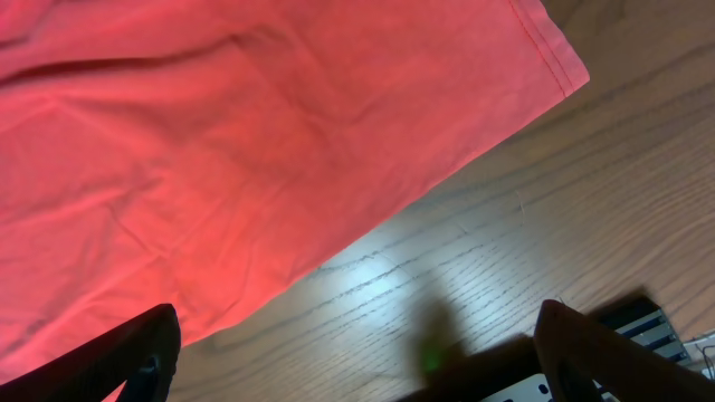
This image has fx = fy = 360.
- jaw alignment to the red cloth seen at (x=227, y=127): left: 10.3 centimetres; up: 0.3 centimetres
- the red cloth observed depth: 29.0 centimetres
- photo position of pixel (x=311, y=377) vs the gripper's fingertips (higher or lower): lower
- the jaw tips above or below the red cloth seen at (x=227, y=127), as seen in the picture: below
